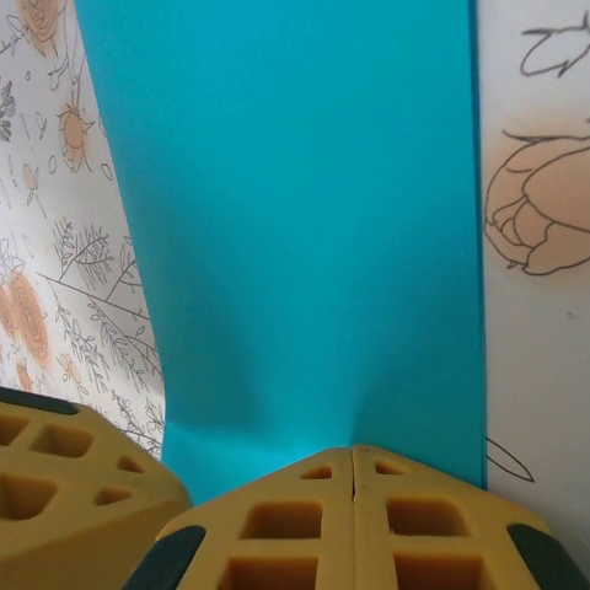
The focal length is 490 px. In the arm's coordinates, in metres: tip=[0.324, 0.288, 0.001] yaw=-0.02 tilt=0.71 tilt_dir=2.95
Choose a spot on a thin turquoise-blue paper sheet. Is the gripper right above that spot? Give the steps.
Thin turquoise-blue paper sheet: pixel (294, 138)
Where the gripper would land: (358, 469)
Error right in the image ≈ -0.014 m
Error up in the image ≈ 0.062 m
Image right, in the arm's axes = (cos(yaw), sin(yaw)) = (cos(-0.02), sin(-0.02)) = (1.000, -0.020)
Image up, in the arm's axes = (-sin(yaw), cos(yaw)) = (0.020, 1.000)
Move = error right × image right + error up × image up = -0.014 × (1.000, -0.020) + 0.062 × (0.020, 1.000) = (-0.013, 0.062) m
Goal = tip + move = (0.324, 0.288) + (-0.013, 0.062) = (0.311, 0.350) m
Distance to move = √((-0.013)² + 0.062²) = 0.063 m
Lined up (within 0.02 m)? 0.063 ≥ 0.02, so no
